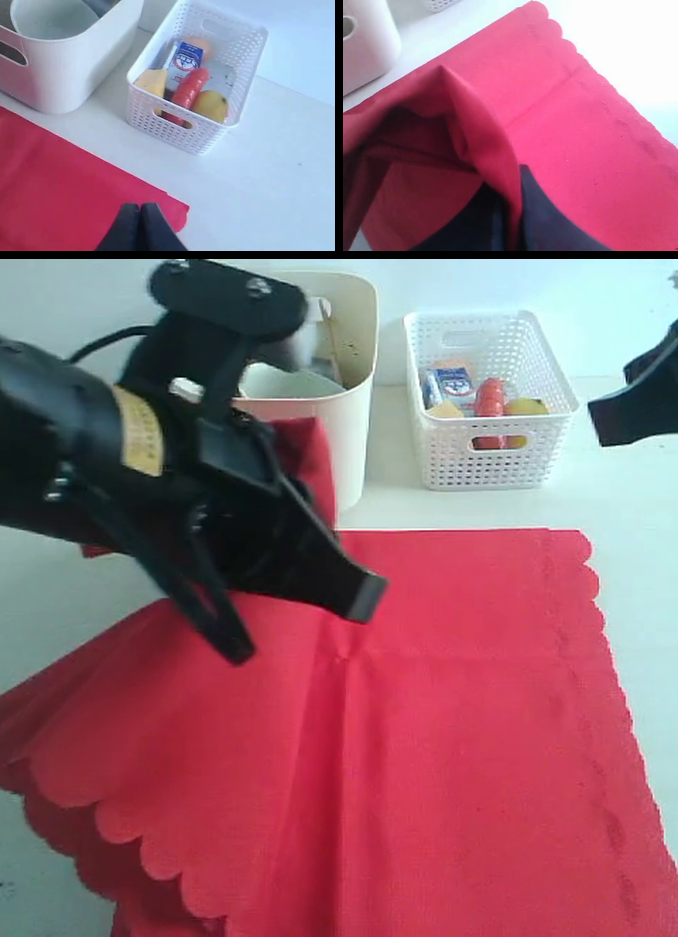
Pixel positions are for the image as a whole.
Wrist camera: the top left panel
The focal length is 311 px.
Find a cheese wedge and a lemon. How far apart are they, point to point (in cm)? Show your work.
Cheese wedge: at (152, 82), depth: about 39.5 cm
Lemon: at (211, 104), depth: about 41.1 cm
Difference in the image plane: about 8.4 cm
Depth difference = 41.1 - 39.5 = 1.6 cm
Distance = sqrt(difference in the image plane^2 + depth difference^2) = sqrt(8.4^2 + 1.6^2) = 8.6 cm
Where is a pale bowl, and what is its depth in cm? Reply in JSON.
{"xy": [51, 19], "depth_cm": 45.1}
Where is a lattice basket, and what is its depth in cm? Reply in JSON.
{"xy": [189, 121], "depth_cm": 37.6}
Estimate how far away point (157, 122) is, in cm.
41.0
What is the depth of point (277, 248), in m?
0.39
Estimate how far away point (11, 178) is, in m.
0.38
